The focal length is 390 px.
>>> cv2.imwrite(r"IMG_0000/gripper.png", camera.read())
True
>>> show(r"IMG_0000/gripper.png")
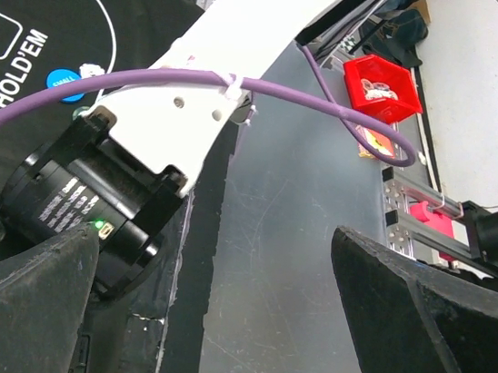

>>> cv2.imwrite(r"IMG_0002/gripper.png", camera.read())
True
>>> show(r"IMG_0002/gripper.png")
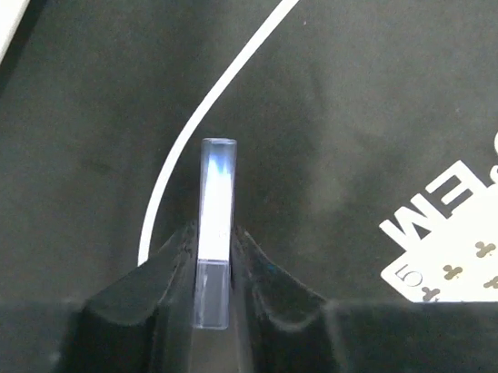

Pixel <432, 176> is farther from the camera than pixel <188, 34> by 31 mm.
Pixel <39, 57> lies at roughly 135 mm from the camera.
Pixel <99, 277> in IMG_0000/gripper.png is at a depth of 190 mm.
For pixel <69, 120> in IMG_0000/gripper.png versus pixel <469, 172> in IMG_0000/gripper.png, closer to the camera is pixel <69, 120> in IMG_0000/gripper.png.
